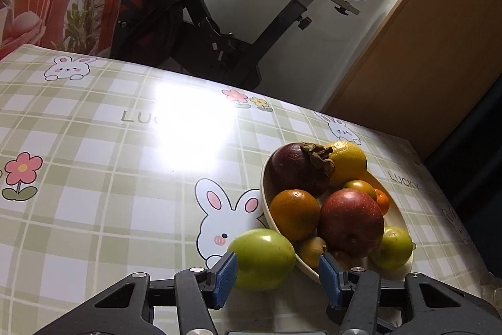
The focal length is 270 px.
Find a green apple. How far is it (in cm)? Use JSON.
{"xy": [263, 259], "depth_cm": 15.4}
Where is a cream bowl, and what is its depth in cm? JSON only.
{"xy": [264, 176], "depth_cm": 24.2}
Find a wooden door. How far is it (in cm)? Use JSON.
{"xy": [442, 45], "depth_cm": 45.8}
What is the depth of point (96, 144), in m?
0.205
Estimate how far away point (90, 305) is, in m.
0.063
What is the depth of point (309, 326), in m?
0.194
